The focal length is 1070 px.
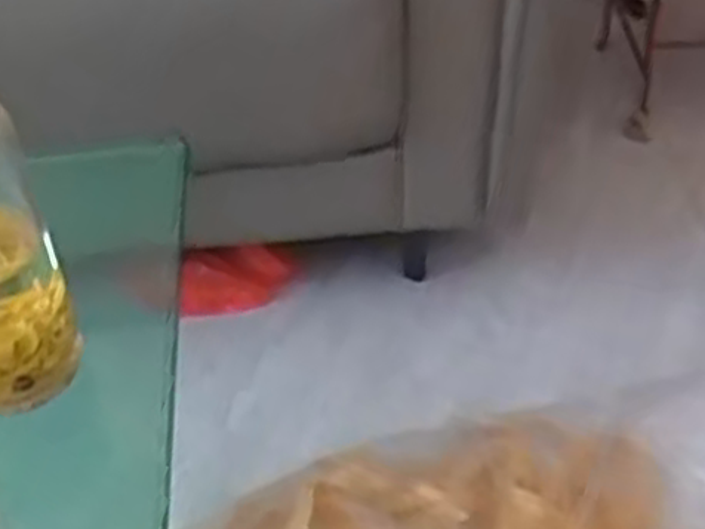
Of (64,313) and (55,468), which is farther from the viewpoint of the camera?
(55,468)

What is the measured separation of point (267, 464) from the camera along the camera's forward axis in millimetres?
1014

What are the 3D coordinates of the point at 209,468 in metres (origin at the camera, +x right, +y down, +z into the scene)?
(-0.134, 0.192, 0.986)

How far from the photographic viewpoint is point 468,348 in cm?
116.7

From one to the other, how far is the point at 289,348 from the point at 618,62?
67.3 centimetres

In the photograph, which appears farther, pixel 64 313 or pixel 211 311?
pixel 211 311

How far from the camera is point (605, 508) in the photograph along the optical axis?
0.886 m

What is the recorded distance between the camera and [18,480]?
80.9 cm

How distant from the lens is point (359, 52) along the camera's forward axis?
995 mm

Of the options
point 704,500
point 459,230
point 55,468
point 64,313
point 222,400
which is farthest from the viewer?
point 459,230

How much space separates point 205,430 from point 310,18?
395 mm

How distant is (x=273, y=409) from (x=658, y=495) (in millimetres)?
374

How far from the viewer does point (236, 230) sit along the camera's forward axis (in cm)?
108.4

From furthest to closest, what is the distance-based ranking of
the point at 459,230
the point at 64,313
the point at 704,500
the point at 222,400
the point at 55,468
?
the point at 459,230
the point at 222,400
the point at 704,500
the point at 55,468
the point at 64,313

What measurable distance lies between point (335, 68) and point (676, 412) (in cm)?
44.8

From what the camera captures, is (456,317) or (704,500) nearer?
(704,500)

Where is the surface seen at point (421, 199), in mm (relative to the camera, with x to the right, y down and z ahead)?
(68, -65, 1081)

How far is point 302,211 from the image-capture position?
3.499 feet

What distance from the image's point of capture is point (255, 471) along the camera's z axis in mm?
1008

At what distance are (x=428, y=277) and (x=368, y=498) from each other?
1.209 ft

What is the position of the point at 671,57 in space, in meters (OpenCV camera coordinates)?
(0.394, -0.255, 1.368)

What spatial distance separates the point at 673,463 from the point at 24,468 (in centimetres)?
54.9

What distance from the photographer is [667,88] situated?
1.388 metres
